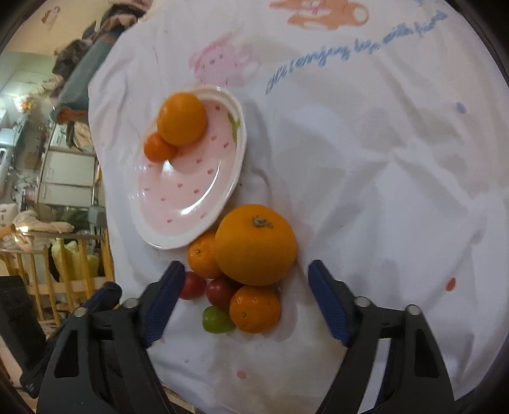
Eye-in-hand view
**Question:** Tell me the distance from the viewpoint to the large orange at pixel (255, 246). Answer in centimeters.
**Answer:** around 12.2 cm

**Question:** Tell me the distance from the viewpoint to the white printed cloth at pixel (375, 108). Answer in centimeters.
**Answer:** around 11.1 cm

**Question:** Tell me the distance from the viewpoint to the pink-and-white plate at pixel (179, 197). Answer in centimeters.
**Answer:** around 22.7 cm

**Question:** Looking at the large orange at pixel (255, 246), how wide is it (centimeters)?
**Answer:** around 5.8 cm

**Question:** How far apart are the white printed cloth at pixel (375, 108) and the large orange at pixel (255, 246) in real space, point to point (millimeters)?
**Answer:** around 139 mm

